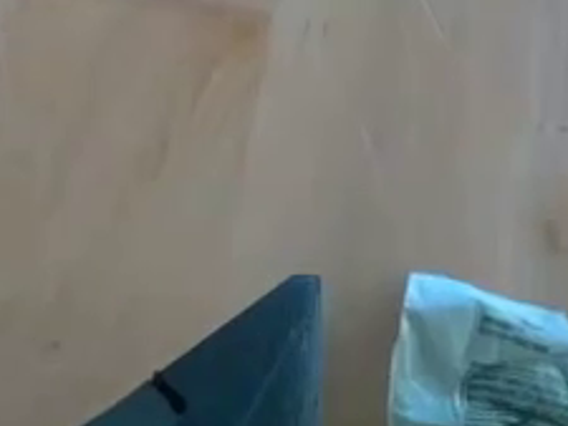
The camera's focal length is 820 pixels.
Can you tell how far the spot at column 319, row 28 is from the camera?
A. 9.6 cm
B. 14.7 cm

B

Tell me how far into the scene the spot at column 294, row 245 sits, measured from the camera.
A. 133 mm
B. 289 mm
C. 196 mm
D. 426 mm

A

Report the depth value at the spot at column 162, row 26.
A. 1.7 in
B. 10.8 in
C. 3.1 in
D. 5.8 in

D

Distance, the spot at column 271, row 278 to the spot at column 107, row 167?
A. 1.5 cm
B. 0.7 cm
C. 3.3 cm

C

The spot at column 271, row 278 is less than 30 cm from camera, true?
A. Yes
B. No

A

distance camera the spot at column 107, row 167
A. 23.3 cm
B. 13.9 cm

B

